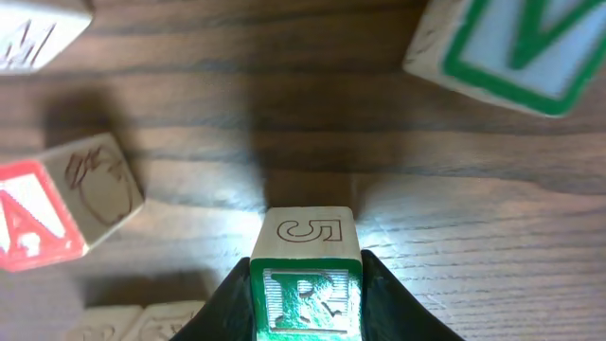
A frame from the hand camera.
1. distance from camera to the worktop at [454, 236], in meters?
Approximately 0.108 m.
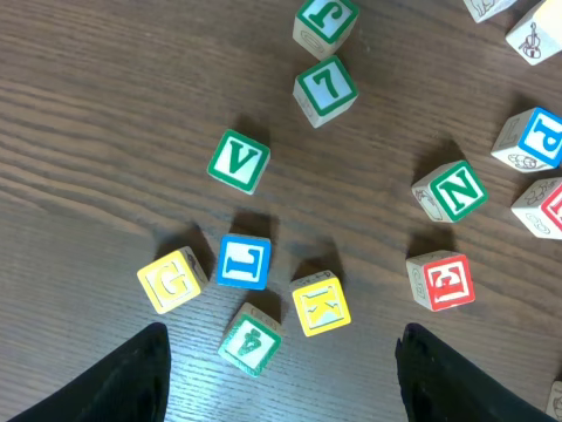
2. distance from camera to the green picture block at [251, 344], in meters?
Approximately 0.232 m.
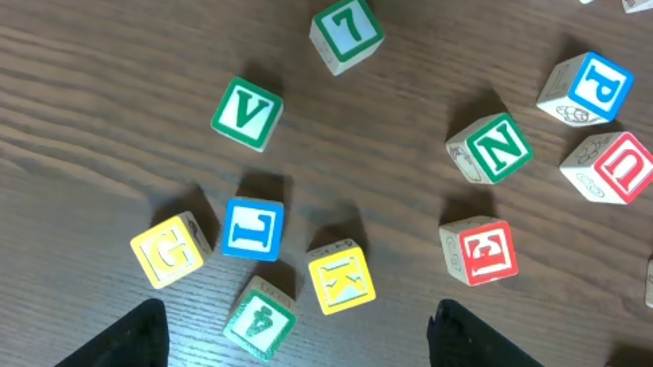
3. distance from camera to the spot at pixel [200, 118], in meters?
Approximately 0.257 m.
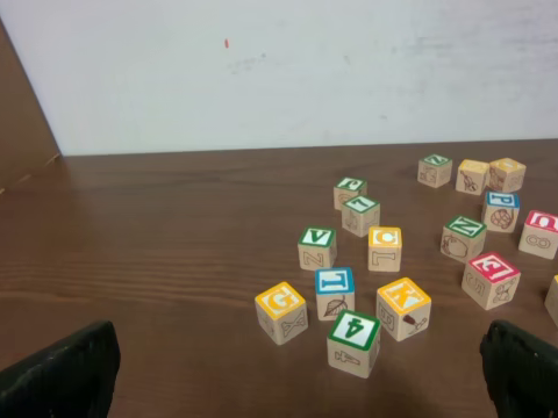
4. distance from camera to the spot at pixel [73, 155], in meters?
Approximately 0.707 m.
